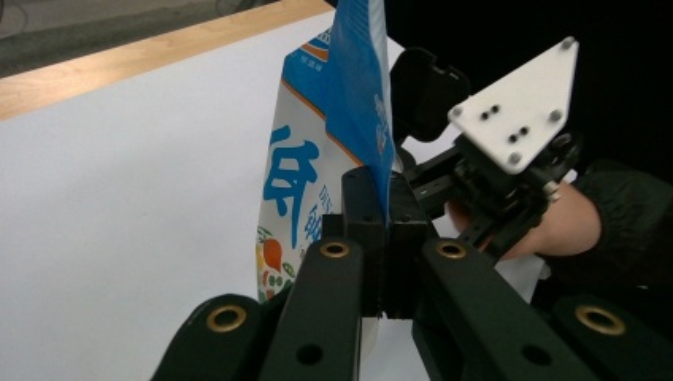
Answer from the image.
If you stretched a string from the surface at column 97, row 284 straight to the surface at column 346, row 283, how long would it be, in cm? about 28.1cm
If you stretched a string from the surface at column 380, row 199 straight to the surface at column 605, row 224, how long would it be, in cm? about 27.6cm
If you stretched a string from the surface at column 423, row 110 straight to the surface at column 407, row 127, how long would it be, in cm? about 2.4cm
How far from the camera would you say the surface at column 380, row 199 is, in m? about 0.093m
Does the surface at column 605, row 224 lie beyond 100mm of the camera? yes
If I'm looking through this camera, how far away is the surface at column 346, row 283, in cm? about 6.4cm
